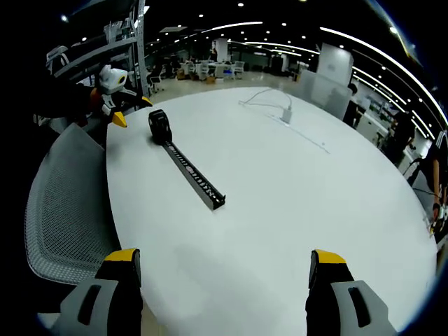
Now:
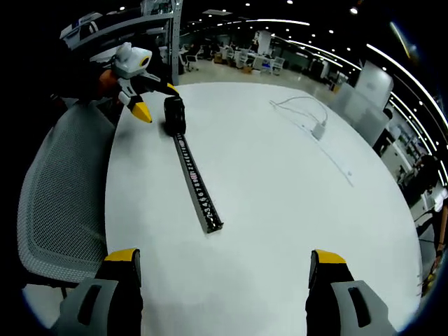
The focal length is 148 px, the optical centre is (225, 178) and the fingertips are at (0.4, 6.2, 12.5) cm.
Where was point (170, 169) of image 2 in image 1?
[166, 172]
